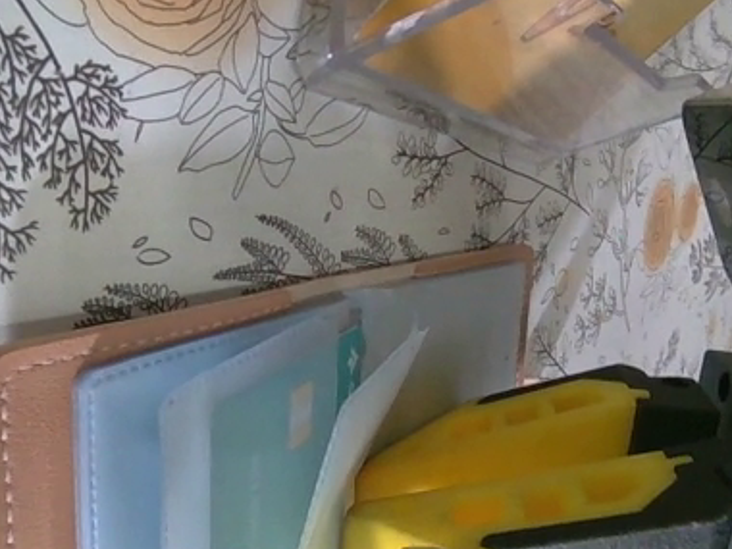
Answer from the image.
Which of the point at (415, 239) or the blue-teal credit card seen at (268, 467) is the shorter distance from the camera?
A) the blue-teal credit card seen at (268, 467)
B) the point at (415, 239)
A
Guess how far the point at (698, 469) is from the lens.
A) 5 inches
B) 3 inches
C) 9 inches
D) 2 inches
A
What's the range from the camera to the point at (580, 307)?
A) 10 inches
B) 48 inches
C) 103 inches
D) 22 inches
A
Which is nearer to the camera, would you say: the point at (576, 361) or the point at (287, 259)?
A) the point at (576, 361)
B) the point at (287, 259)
B
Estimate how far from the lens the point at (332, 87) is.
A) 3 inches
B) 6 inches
B
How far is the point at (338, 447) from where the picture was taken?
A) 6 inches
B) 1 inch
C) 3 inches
A
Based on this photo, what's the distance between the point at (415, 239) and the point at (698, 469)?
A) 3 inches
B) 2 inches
A
